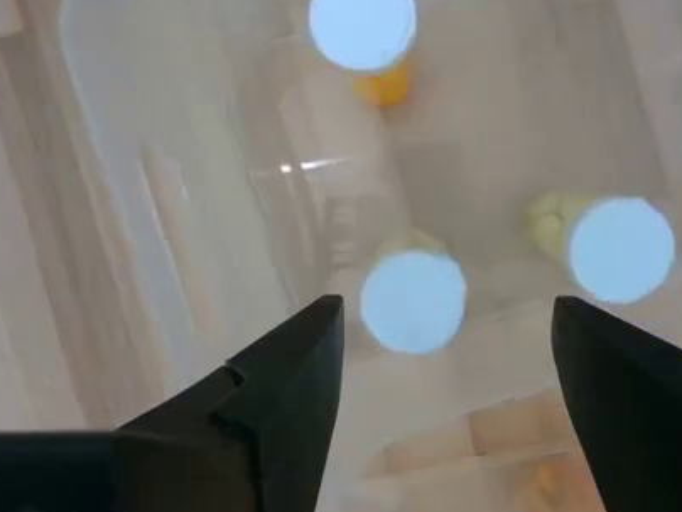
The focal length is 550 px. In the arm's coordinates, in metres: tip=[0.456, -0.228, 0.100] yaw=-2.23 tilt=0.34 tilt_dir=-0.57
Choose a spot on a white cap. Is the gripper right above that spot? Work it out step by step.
White cap: at (363, 10)
Where the gripper would land: (451, 296)
Gap right in the picture ≈ -0.021 m
Gap up in the picture ≈ 0.068 m
Picture right, in the arm's axes = (cos(yaw), sin(yaw)) = (cos(-2.23), sin(-2.23)) = (-0.612, -0.790)
Picture up, in the arm's axes = (-sin(yaw), cos(yaw)) = (0.790, -0.612)
Move = gap right * picture right + gap up * picture up = -0.021 * (-0.612, -0.790) + 0.068 * (0.790, -0.612) = (0.067, -0.025) m
New position = tip + move = (0.456, -0.228) + (0.067, -0.025) = (0.523, -0.253) m
Distance to move = sqrt(0.067^2 + (-0.025)^2) = 0.072 m
Lined up (within 0.02 m)? 0.072 >= 0.02, so no
